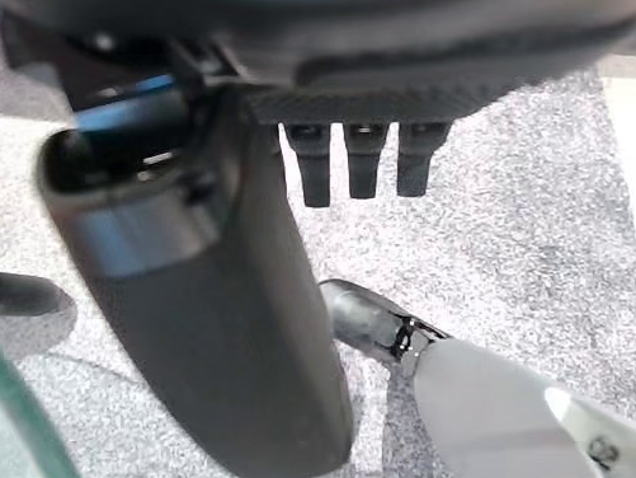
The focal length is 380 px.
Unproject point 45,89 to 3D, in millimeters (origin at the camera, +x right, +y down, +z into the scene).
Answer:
(-320, -175, 448)

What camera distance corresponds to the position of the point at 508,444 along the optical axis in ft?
0.511

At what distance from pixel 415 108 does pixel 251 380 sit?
0.058m

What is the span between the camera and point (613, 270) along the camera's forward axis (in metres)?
0.454

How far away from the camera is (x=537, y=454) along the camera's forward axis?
13.8cm

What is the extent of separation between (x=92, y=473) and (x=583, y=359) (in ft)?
1.781

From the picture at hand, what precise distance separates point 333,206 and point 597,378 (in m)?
0.363

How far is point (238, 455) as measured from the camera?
7.9 cm

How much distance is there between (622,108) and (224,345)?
0.630 metres

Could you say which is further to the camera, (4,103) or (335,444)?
(4,103)

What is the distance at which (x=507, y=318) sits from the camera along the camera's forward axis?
0.441 m

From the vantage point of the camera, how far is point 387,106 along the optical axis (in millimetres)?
69

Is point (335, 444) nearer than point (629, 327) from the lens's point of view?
Yes

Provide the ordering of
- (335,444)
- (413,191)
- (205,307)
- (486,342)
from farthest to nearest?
(486,342) > (413,191) > (335,444) > (205,307)

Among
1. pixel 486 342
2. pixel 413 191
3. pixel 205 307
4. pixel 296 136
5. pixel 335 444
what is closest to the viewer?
pixel 205 307

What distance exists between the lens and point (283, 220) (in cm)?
7.0

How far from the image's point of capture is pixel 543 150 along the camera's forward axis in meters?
0.477

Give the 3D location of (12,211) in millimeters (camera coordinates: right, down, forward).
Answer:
(-334, -30, 422)

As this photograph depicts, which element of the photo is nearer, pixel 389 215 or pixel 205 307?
pixel 205 307

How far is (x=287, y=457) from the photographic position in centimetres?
8.3

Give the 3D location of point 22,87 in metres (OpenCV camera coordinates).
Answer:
(-0.346, -0.178, 0.447)

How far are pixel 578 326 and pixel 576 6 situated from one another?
0.499 meters

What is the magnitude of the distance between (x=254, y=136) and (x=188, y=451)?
0.427 metres
